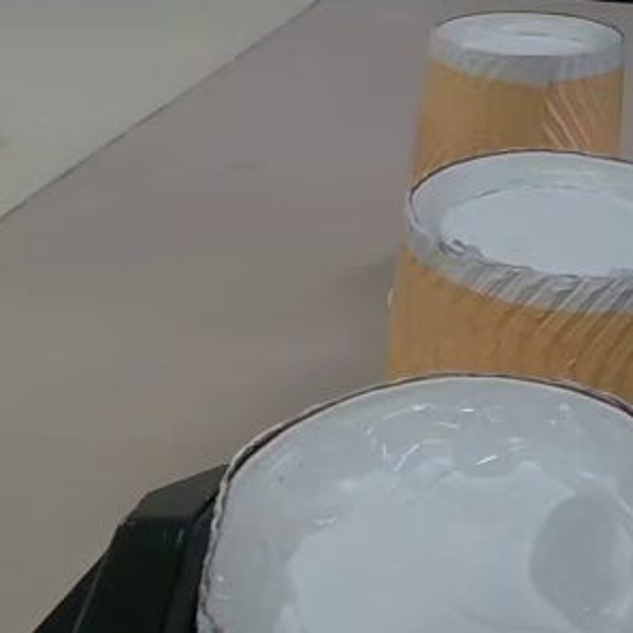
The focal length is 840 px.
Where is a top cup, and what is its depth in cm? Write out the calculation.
Pixel: (514, 79)
Edges: (423, 96), (621, 96)
Apparent size = 621 - 423 = 198 px
Physical size ≈ 5.5 cm
Depth = focal length × physical size / apparent size = 840 × 5.5 / 198 = 23.3 cm
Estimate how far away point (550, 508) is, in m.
0.077
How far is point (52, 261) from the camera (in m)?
0.306
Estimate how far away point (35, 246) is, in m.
0.316
